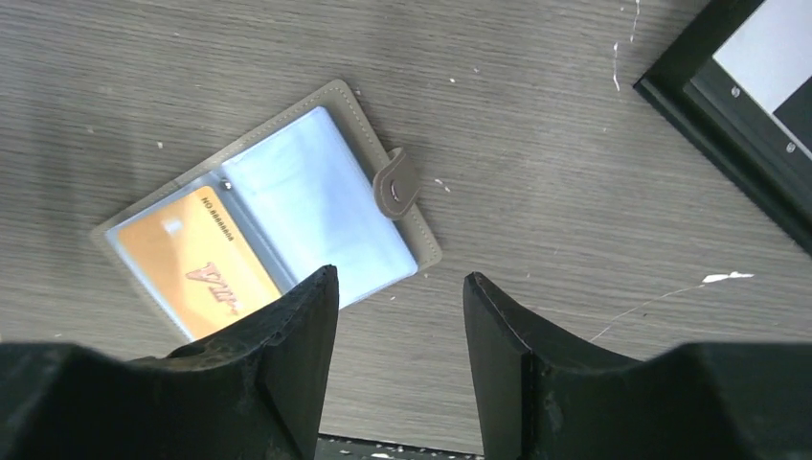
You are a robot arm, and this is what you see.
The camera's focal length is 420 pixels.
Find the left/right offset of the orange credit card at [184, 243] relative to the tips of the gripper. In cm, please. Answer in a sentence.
The TCP must translate sideways to align with the orange credit card at [184, 243], by 11.2 centimeters left.
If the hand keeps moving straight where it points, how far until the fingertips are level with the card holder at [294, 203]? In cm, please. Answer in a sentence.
Moving straight along its axis, the tool tip reaches the level of the card holder at [294, 203] after 6.0 centimeters.
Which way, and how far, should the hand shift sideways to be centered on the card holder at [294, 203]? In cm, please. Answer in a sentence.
Measured left/right from the fingertips, the card holder at [294, 203] sits 5.4 centimeters left.
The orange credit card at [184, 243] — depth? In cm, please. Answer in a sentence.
The scene depth at the orange credit card at [184, 243] is 21.1 centimeters.
